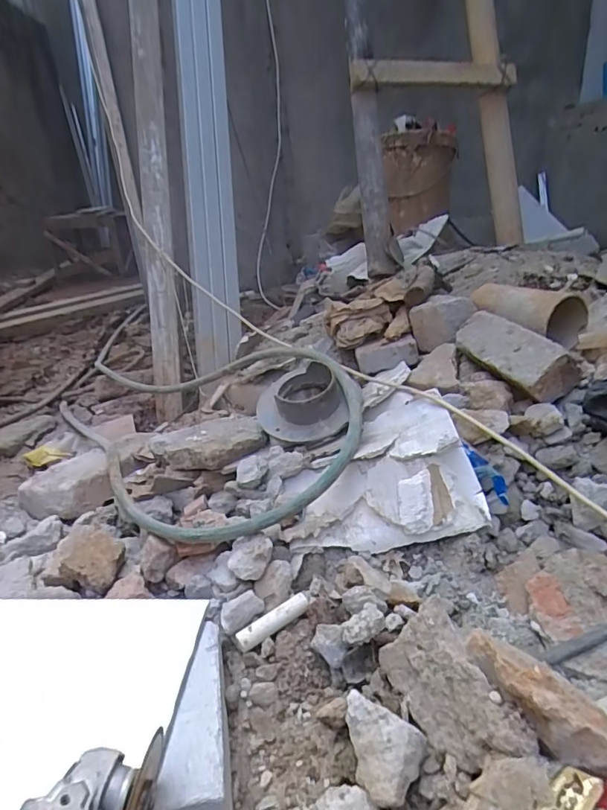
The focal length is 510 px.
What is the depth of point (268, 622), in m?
0.598
